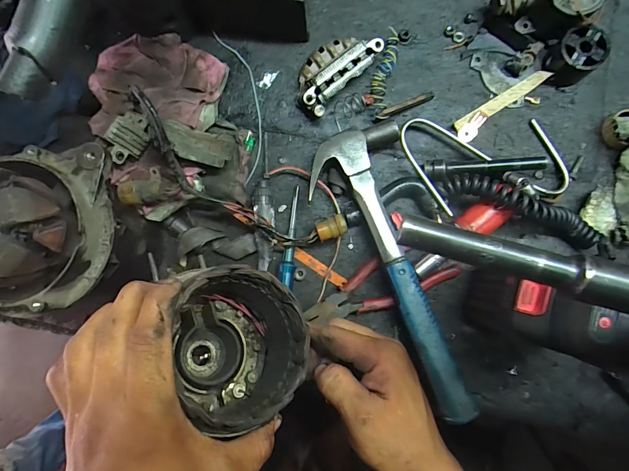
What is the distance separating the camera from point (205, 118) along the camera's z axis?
1.380 ft

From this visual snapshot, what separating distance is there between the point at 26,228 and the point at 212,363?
0.574 ft

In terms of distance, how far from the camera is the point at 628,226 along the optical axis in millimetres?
393

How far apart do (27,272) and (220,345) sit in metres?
0.16

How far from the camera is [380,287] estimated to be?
42.9 centimetres

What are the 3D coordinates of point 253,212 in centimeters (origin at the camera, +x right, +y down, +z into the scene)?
(-6.9, -2.5, 40.7)

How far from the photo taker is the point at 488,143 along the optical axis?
0.42 metres

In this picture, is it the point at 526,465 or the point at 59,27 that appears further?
the point at 526,465

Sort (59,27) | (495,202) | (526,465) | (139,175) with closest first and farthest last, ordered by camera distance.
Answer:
(59,27)
(495,202)
(139,175)
(526,465)

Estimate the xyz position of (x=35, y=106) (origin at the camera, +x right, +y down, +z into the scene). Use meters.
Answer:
(-0.330, -0.153, 0.435)

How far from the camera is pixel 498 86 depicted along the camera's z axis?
427mm

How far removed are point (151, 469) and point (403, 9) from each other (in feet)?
1.69

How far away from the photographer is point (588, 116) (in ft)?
1.39

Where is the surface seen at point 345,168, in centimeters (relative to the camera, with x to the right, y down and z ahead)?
(3.5, -7.5, 39.9)

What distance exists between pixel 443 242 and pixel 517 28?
1.444 feet

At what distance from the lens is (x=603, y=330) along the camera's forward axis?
237mm

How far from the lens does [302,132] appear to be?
1.450 ft

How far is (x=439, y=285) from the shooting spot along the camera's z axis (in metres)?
0.42

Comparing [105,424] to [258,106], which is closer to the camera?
[105,424]

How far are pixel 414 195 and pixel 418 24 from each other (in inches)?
8.46

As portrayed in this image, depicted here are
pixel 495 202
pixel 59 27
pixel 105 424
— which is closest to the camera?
pixel 105 424

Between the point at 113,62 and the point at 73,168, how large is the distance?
212 mm
